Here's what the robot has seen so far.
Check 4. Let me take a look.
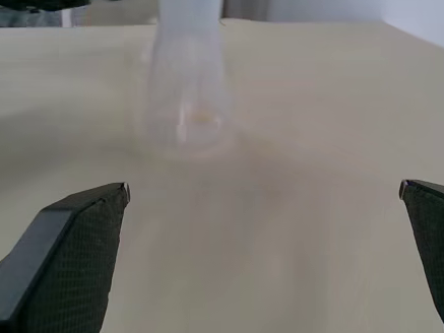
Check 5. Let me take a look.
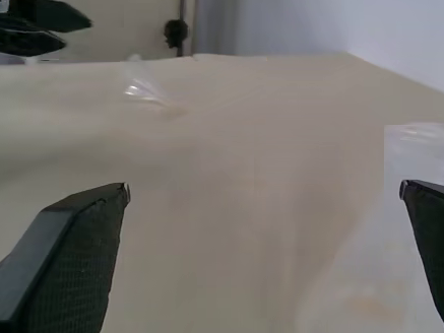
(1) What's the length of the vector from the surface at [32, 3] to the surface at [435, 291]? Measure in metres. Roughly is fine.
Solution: Approx. 0.35 m
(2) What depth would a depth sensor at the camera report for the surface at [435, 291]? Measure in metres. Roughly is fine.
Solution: Approx. 0.08 m
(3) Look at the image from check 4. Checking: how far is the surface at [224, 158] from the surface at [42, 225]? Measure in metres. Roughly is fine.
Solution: Approx. 0.27 m
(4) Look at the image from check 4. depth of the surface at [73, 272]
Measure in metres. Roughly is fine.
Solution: Approx. 0.07 m
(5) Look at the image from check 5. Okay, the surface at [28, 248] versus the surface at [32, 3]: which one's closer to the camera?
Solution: The surface at [28, 248]
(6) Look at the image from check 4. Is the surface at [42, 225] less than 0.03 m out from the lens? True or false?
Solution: False
